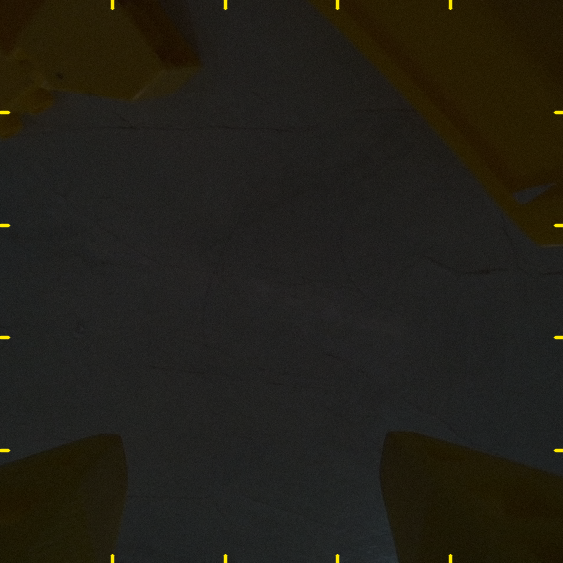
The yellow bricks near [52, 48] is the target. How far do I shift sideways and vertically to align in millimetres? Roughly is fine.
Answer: 51 to the left, then 75 up
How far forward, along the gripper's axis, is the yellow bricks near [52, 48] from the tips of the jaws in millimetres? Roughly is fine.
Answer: 64
